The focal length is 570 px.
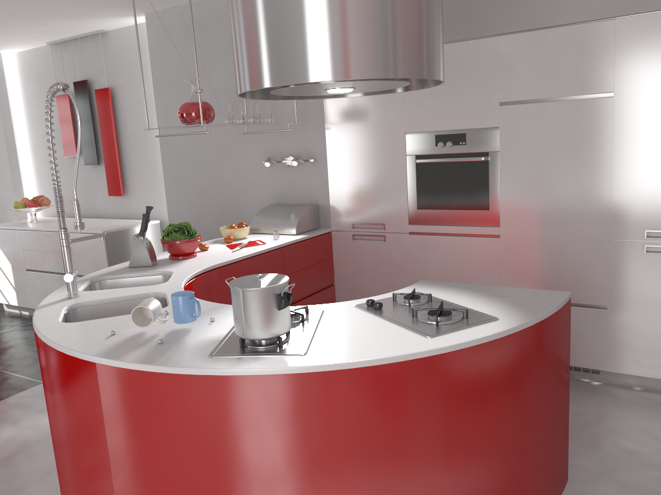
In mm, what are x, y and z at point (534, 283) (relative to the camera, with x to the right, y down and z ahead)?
(1221, 214, 3421)

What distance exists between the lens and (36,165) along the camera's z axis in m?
6.15

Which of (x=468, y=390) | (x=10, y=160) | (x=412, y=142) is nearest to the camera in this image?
(x=468, y=390)

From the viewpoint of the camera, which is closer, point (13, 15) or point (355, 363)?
point (355, 363)

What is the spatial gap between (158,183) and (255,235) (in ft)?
5.58

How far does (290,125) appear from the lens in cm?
411

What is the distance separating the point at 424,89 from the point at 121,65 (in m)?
3.05

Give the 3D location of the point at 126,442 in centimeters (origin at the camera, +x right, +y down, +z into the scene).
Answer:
(-64, 61, 180)

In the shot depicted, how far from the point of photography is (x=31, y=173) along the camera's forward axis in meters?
6.22

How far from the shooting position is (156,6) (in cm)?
442

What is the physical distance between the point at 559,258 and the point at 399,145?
1.20 metres

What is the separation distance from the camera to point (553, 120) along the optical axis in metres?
3.20

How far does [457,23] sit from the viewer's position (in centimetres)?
337

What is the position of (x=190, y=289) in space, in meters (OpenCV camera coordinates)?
(-0.70, 0.21, 2.84)

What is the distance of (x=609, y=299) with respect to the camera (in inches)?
127

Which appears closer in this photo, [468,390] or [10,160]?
[468,390]

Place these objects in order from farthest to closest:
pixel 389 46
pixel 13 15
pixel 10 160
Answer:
pixel 10 160 > pixel 13 15 > pixel 389 46

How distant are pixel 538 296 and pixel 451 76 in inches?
70.6

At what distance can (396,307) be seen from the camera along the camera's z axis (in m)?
2.09

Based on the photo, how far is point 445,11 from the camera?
339 centimetres

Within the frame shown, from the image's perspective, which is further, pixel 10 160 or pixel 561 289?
pixel 10 160

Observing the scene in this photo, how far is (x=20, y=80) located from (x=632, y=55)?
5.76m

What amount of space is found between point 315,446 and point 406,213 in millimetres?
2324
